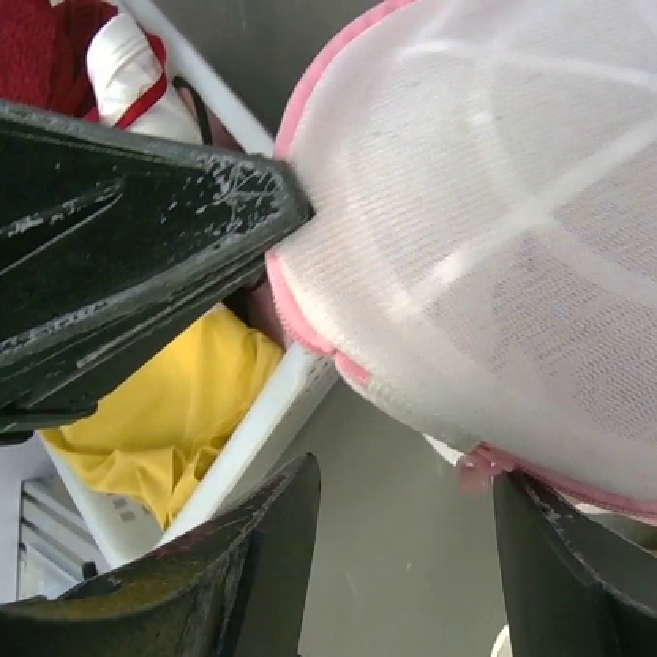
The lateral correction needed for the red garment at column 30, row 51 is to the left.
Measured along the approach axis, the fingertips are short of the red garment by 23.0cm.
